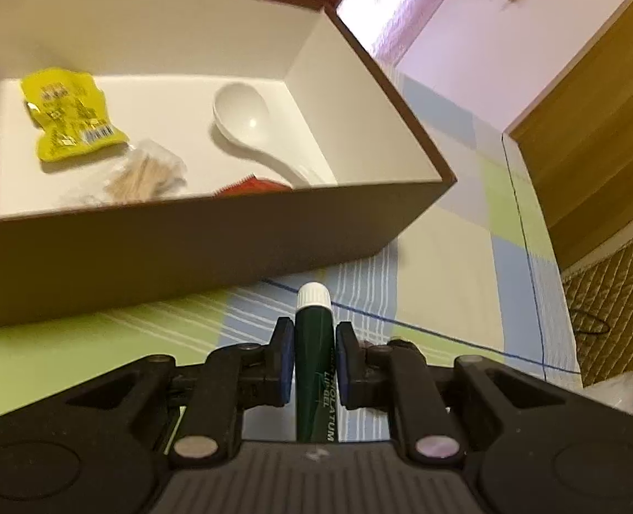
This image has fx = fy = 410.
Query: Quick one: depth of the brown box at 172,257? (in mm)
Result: 219
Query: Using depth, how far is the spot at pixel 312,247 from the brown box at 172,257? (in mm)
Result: 108
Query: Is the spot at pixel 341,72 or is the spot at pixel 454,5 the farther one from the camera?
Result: spot at pixel 454,5
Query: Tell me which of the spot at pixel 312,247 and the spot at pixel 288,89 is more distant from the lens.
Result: spot at pixel 288,89
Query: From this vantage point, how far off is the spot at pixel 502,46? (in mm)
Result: 795
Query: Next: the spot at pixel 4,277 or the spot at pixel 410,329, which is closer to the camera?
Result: spot at pixel 4,277
